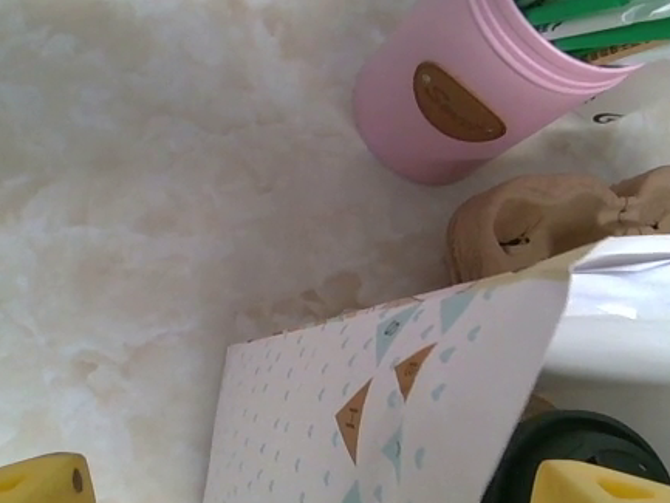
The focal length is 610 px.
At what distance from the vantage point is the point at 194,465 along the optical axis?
320 mm

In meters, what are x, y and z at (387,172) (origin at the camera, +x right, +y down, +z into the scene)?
(0.034, -0.052, 0.406)

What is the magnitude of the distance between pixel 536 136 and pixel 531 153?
0.015 metres

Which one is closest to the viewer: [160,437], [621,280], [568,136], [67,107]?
[621,280]

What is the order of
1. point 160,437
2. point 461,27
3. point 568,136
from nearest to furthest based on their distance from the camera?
point 461,27 < point 160,437 < point 568,136

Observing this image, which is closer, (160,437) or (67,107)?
(160,437)

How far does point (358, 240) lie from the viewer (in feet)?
1.267

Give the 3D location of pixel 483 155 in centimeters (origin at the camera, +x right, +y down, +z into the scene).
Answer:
(8.8, -5.7, 36.7)

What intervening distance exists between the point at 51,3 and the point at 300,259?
210mm

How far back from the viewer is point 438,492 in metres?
0.096

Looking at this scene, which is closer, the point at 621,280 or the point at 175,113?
the point at 621,280

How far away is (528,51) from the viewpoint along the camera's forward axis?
0.274m

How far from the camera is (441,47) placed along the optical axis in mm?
309

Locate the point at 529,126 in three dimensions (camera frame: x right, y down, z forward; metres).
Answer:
(0.103, -0.067, 0.330)

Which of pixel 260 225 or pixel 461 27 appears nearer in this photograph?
pixel 461 27

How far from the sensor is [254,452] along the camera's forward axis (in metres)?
0.221

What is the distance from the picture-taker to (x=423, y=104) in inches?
13.36

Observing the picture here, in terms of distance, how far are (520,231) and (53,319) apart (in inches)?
10.62

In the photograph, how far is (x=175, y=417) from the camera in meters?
0.323

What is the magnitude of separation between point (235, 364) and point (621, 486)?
23.9 centimetres

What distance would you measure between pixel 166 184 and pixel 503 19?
200 mm

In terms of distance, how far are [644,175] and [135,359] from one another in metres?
0.320

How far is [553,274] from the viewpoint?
9.7 cm
